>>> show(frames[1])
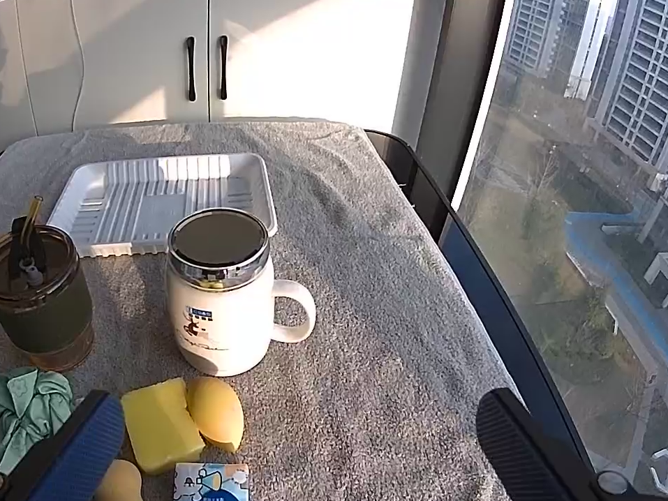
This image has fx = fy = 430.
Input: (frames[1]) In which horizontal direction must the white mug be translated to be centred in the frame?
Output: Right
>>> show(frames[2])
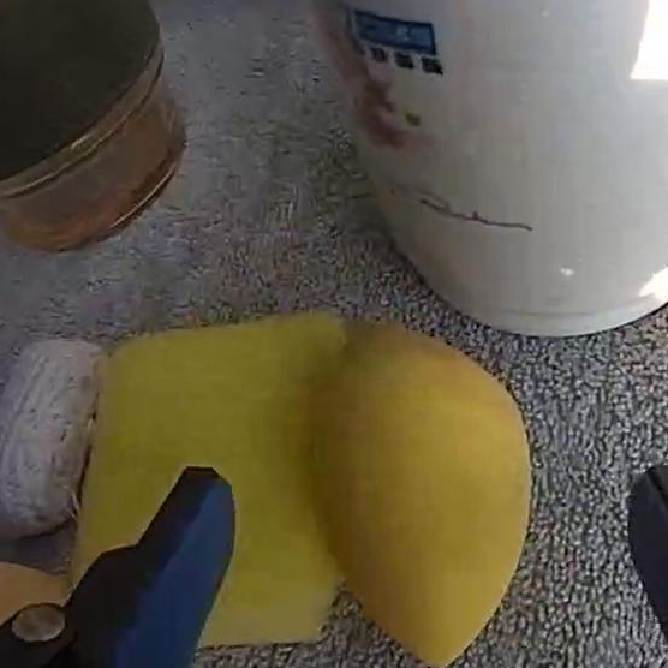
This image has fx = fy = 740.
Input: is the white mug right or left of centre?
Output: Right
